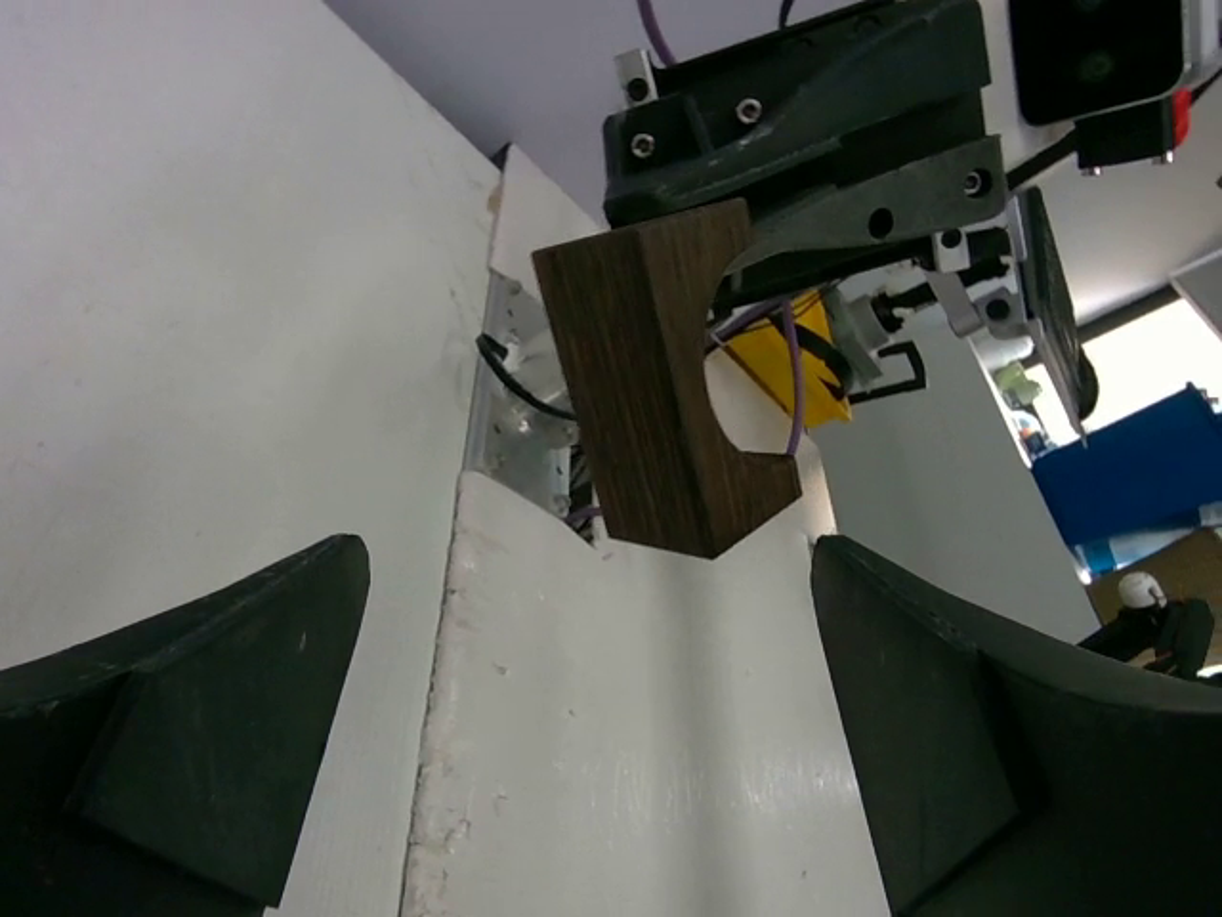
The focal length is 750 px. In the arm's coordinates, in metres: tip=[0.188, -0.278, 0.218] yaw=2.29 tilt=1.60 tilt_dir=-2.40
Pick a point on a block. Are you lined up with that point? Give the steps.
Block: pixel (659, 381)
Going straight down, the gripper lands at: (123, 838)
Offset right in the image ≈ -0.012 m (measured parallel to the ground, though from here the point appears right of the landing spot)
Offset up in the image ≈ 0.028 m
Image right, in the arm's axes = (cos(yaw), sin(yaw)) = (cos(2.29), sin(2.29)) = (-0.659, 0.752)
Image up, in the arm's axes = (-sin(yaw), cos(yaw)) = (-0.752, -0.659)
Move = offset right × image right + offset up × image up = -0.012 × (-0.659, 0.752) + 0.028 × (-0.752, -0.659) = (-0.013, -0.027) m
Goal = tip + move = (0.188, -0.278) + (-0.013, -0.027) = (0.175, -0.305) m
Length of the move = √((-0.013)² + (-0.027)²) = 0.030 m
Lined up (within 0.02 m)? 0.030 ≥ 0.02, so no
